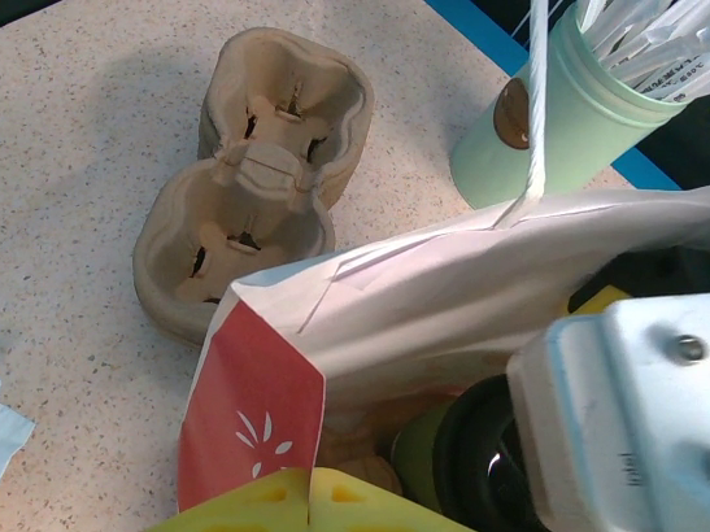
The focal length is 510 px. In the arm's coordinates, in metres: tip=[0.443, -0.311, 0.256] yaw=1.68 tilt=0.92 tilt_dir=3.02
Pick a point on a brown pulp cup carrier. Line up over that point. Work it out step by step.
Brown pulp cup carrier: pixel (255, 169)
Where the gripper would land: (201, 518)
Gap right in the picture ≈ 0.007 m
Gap up in the picture ≈ 0.187 m
Picture right, in the arm's axes = (cos(yaw), sin(yaw)) = (cos(1.68), sin(1.68)) = (-0.109, 0.994)
Picture up, in the arm's axes = (-sin(yaw), cos(yaw)) = (-0.994, -0.109)
Move = gap right × picture right + gap up × picture up = 0.007 × (-0.109, 0.994) + 0.187 × (-0.994, -0.109) = (-0.187, -0.013) m
Target = tip + move = (0.443, -0.311) + (-0.187, -0.013) = (0.256, -0.324) m
Length of the move = √((-0.187)² + (-0.013)²) = 0.187 m
Lined up before moving (within 0.02 m)? 0.187 ≥ 0.02, so no
